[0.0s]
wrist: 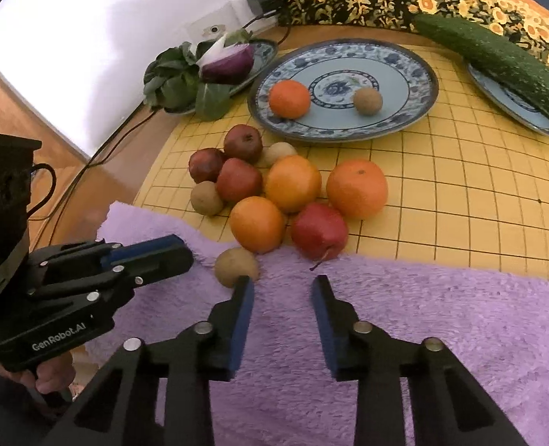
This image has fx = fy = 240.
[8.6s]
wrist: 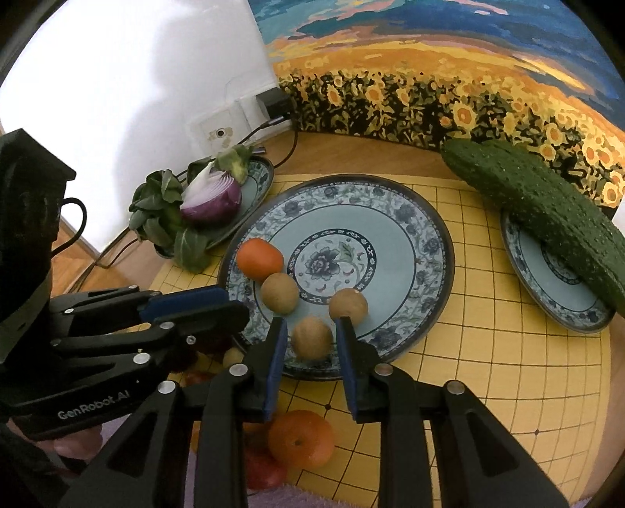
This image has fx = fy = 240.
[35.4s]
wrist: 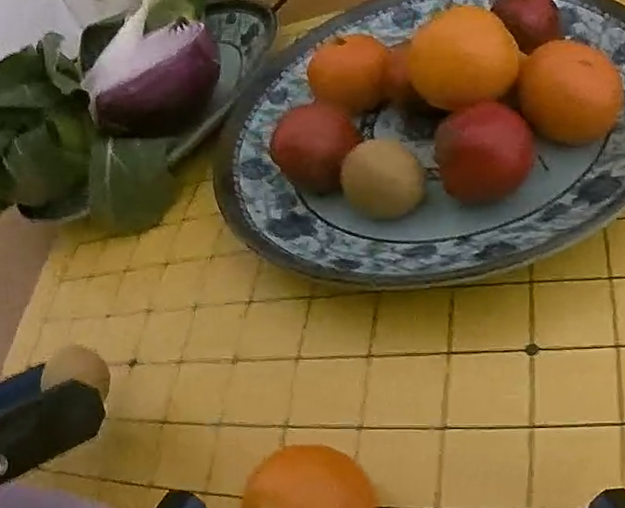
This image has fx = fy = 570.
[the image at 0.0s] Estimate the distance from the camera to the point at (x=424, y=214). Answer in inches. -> approximately 5.0 inches
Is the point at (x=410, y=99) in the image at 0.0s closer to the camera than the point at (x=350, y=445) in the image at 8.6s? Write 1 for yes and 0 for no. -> 0
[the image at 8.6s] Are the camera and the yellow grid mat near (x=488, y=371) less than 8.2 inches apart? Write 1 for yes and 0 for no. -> 1
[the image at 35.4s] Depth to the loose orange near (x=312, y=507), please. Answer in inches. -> approximately 4.5 inches
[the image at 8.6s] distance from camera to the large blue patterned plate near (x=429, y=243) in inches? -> approximately 6.2 inches
